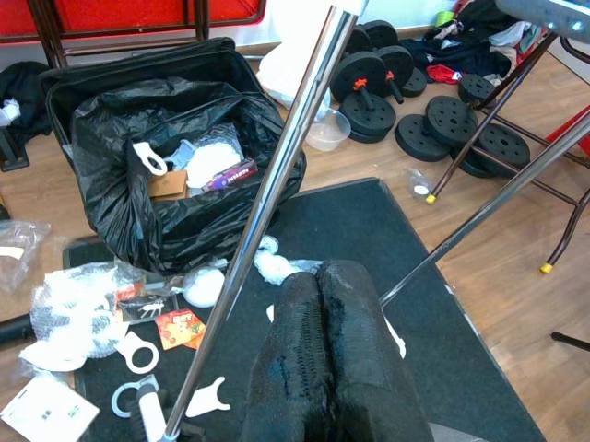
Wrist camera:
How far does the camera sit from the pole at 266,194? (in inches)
8.3 inches.

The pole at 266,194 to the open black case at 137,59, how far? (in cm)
70.8 centimetres.

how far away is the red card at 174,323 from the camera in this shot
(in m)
0.756 metres.

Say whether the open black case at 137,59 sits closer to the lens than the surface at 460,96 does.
Yes.

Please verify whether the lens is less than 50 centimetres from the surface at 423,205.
No.

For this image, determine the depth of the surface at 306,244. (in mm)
948 millimetres.

